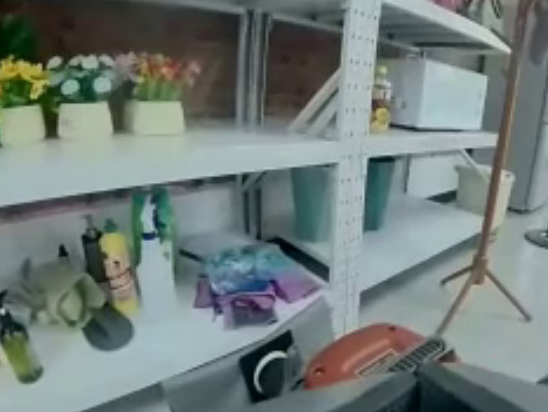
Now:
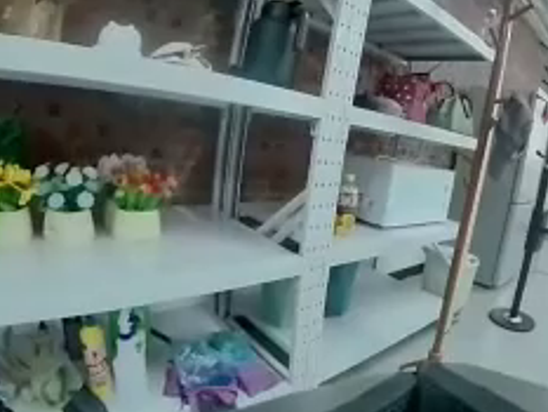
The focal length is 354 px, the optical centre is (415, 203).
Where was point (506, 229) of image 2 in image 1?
[537, 152]
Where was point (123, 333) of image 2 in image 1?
[147, 232]
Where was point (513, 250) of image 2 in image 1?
[545, 177]
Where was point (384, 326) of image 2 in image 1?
[423, 238]
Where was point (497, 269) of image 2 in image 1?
[530, 193]
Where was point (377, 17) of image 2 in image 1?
out of view
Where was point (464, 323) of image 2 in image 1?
[501, 242]
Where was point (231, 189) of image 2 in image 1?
[255, 97]
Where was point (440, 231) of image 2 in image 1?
[477, 138]
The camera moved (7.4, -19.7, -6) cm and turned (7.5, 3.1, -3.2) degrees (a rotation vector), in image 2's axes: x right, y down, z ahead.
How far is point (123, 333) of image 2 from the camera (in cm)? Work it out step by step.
In image 1: (147, 232)
Lens distortion: too large to triangulate
Depth ≈ 68.8 cm
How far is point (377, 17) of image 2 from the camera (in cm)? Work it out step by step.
In image 1: out of view, so can't triangulate
Depth ≈ 133.8 cm
